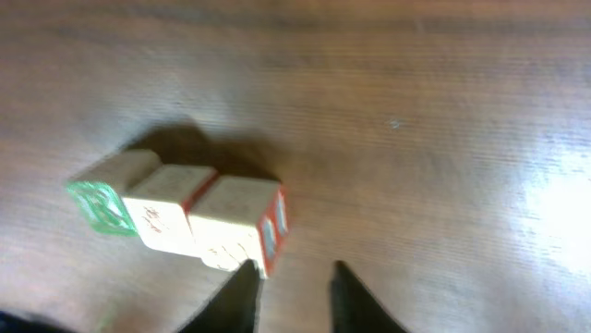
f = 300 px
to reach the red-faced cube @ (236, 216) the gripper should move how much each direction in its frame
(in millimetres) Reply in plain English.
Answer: Reaching the red-faced cube @ (236, 216) means the fingers travel 21 mm to the left, 6 mm up and 24 mm forward.
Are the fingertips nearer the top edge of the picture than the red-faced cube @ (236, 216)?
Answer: No.
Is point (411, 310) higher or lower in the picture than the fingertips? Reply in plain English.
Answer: In the picture, point (411, 310) appears lower than the fingertips.
